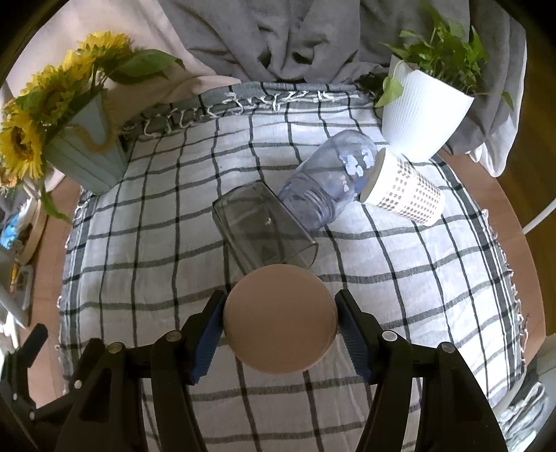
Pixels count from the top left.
Please report the distance between the lens and the surface at (427, 357). In cm, please. Number only.
6.3

please estimate depth for the plain pink cup at (280, 318)
In cm, please. Number only.
9.6

Could you estimate how far the white dotted cup at (403, 195) is from the camera? In cm, please. Number only.
19.8

Straight-line distance, the plain pink cup at (280, 318) to the surface at (225, 414)? In cm, please. Number only.
15.3

